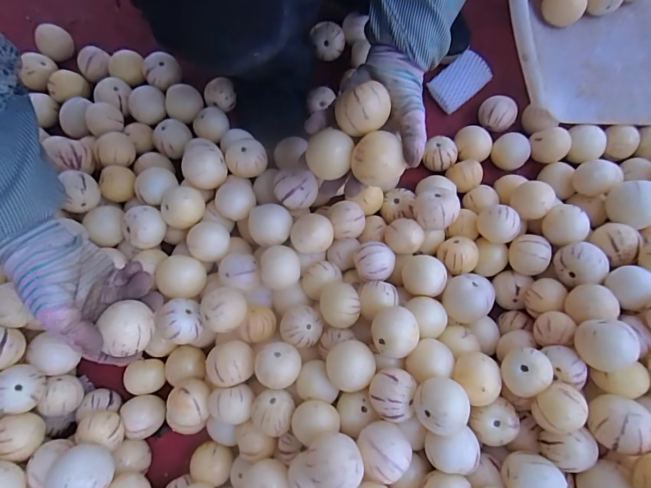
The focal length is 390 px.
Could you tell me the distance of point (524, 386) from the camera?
37.5 centimetres

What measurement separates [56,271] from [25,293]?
0.027m

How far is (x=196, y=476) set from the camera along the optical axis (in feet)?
1.457

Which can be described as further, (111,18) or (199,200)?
(111,18)

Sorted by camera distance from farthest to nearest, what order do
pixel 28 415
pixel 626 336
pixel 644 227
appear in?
pixel 644 227, pixel 28 415, pixel 626 336

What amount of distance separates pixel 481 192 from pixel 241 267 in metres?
0.325

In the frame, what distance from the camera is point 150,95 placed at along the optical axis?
0.551 metres

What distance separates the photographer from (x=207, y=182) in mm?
485

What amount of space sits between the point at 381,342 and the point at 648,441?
0.814 feet

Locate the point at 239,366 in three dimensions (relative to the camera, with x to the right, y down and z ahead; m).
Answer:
(-0.094, 0.133, 0.426)

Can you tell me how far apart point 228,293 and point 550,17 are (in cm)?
61.5

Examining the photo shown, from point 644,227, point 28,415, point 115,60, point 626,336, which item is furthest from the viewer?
point 115,60

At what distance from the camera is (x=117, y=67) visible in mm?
561

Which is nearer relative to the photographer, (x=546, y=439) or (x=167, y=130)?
(x=546, y=439)

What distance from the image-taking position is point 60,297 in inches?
12.44

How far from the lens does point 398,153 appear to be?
0.376 m

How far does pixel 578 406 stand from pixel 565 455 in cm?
5.9

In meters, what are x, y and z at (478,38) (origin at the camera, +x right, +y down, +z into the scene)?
(0.225, -0.303, 0.578)

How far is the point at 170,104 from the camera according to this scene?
54.4 centimetres

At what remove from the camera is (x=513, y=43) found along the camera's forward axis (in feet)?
1.802

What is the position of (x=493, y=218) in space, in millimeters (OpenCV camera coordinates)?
(202, -31, 471)

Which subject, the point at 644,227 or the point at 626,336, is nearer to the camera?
the point at 626,336

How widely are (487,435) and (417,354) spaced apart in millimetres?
100
